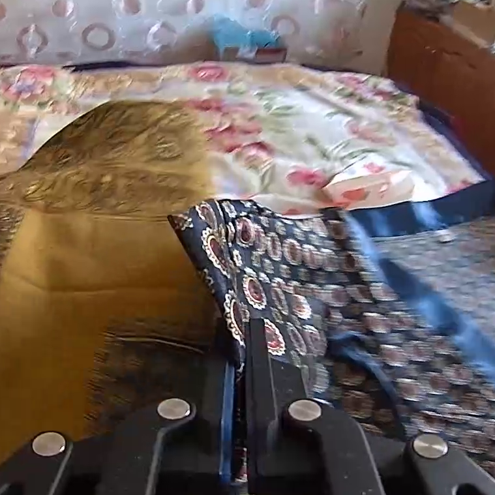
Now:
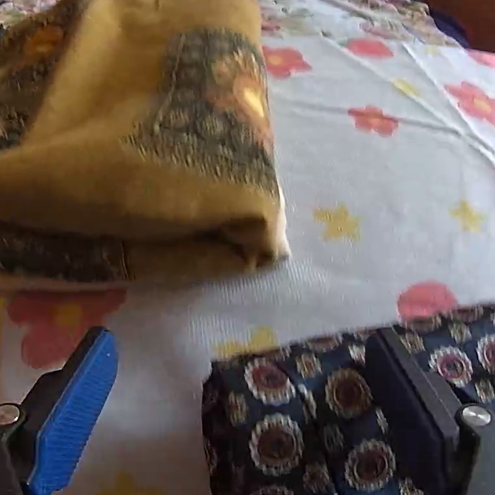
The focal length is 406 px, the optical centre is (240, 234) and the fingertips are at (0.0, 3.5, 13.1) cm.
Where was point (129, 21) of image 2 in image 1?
[58, 274]
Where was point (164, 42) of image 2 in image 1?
[90, 339]
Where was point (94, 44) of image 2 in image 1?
[15, 314]
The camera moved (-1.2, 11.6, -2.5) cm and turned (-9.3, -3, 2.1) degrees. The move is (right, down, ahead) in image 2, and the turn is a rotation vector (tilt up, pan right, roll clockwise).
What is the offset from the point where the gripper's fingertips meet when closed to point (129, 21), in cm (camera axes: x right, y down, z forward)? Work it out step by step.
In image 1: (58, 274)
Lens distortion: too large to triangulate
Depth ≈ 20.5 cm
Right of the camera ≈ -6.5 cm
Down from the camera ≈ -12.3 cm
Offset = (right, down, depth) - fingertips = (-6.5, -12.3, 20.5) - (0.0, 3.5, 13.1) = (-6.5, -15.8, 7.4) cm
Is that point where the fingertips would close? no
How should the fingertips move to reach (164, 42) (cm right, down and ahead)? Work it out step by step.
In image 1: (90, 339)
Lens distortion: too large to triangulate
Depth ≈ 18.5 cm
Right of the camera ≈ -3.9 cm
Down from the camera ≈ -9.7 cm
Offset = (right, down, depth) - fingertips = (-3.9, -9.7, 18.5) - (0.0, 3.5, 13.1) = (-3.9, -13.2, 5.4) cm
Is that point where the fingertips would close? no
